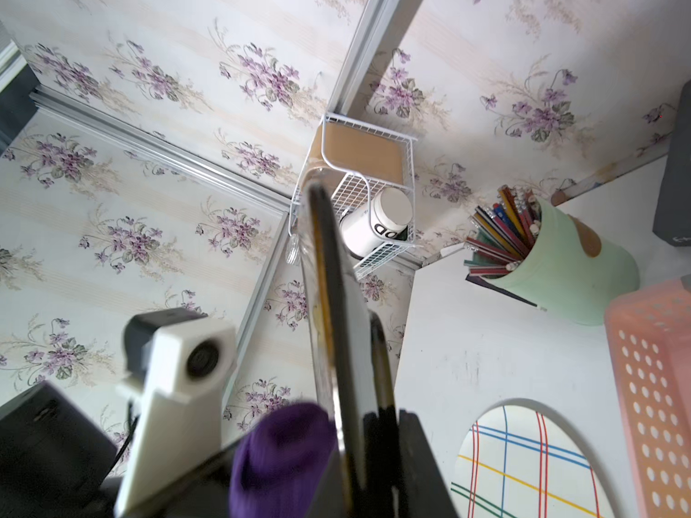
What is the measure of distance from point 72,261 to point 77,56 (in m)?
0.353

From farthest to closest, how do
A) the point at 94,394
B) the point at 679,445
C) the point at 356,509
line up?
1. the point at 94,394
2. the point at 679,445
3. the point at 356,509

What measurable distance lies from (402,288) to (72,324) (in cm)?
73.6

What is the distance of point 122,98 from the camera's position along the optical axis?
0.654 metres

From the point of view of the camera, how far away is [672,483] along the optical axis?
216 millimetres

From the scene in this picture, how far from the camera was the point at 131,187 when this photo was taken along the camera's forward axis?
72.6 cm

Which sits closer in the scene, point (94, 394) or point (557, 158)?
point (557, 158)

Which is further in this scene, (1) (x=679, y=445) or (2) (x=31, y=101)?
(2) (x=31, y=101)

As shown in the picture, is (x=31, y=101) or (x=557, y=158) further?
(x=31, y=101)

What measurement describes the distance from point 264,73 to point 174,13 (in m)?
0.133

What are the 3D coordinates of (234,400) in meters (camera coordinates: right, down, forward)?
(-0.239, 0.289, 0.707)

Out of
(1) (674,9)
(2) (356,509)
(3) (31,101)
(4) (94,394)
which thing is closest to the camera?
(2) (356,509)

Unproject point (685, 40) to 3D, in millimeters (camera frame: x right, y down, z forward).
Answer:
(361, -217, 289)

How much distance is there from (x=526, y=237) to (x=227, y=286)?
0.636 meters

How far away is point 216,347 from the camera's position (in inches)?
6.62

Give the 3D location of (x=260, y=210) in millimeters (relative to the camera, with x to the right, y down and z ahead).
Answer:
(-212, -117, 810)

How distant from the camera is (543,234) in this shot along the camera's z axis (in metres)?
0.294

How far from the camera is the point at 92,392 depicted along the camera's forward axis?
630mm

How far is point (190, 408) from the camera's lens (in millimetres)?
168

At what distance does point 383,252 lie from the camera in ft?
1.637

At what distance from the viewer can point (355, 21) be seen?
0.394m

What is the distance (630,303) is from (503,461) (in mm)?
280

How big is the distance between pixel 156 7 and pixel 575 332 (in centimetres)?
71.8
